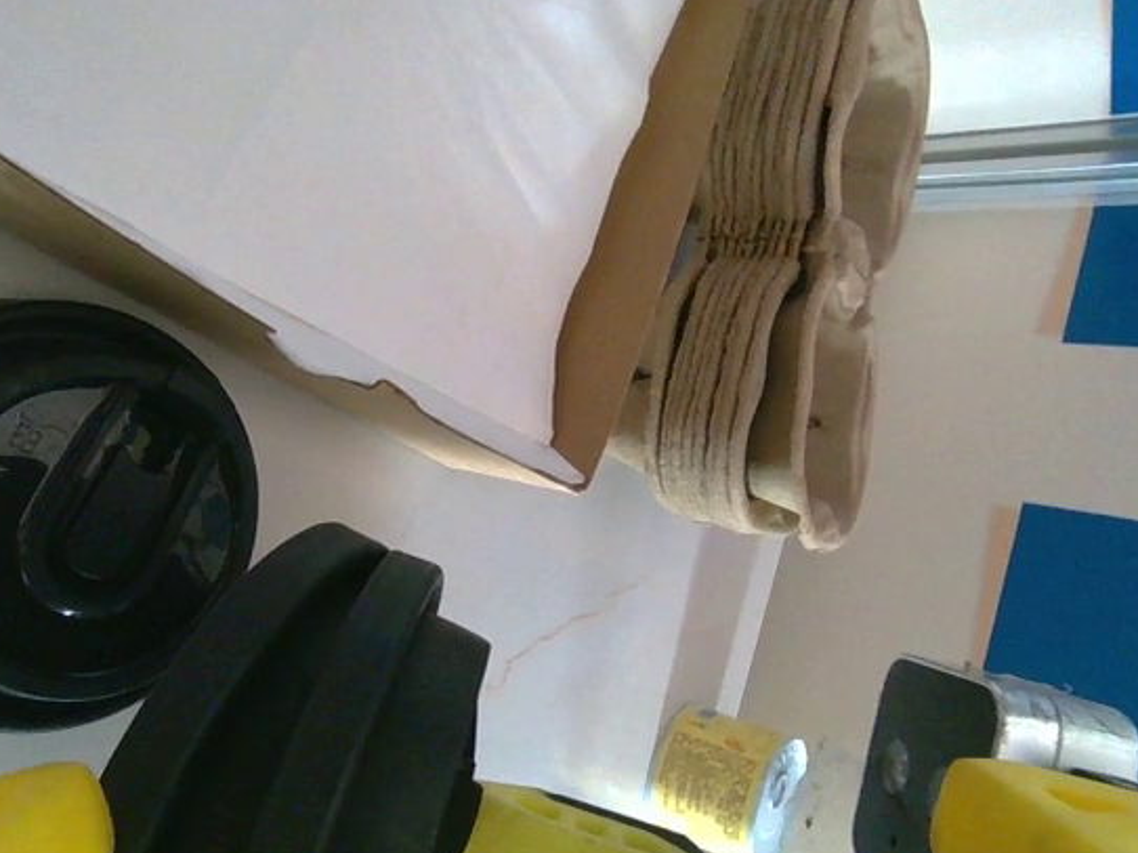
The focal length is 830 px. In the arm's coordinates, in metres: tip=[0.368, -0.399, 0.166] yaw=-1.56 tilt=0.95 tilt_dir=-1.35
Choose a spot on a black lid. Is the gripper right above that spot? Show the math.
Black lid: pixel (45, 475)
Spot straight below the gripper: (320, 714)
Error right in the image ≈ 0.002 m
Error up in the image ≈ 0.023 m
Image right, in the arm's axes = (cos(yaw), sin(yaw)) = (cos(-1.56), sin(-1.56)) = (0.011, -1.000)
Image up, in the arm's axes = (-sin(yaw), cos(yaw)) = (1.000, 0.011)
Move = error right × image right + error up × image up = 0.002 × (0.011, -1.000) + 0.023 × (1.000, 0.011) = (0.023, -0.002) m
New position = tip + move = (0.368, -0.399) + (0.023, -0.002) = (0.391, -0.401) m
Length of the move = √(0.023² + (-0.002)²) = 0.023 m
Lined up (within 0.02 m)? 0.023 ≥ 0.02, so no
